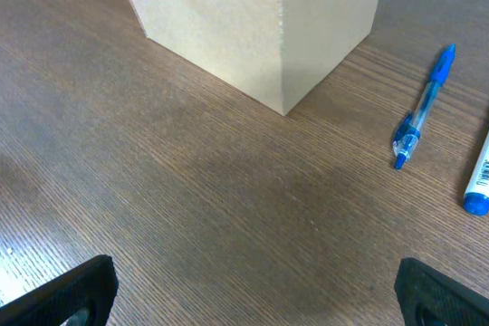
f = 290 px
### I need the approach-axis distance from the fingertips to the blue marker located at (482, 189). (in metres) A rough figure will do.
About 0.08m along the axis.

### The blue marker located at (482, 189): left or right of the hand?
Confirmed: right.

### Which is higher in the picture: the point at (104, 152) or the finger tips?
The point at (104, 152) is higher in the picture.

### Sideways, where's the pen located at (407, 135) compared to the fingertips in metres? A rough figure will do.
0.11m to the right, more or less.

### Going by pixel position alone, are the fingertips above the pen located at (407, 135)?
No.

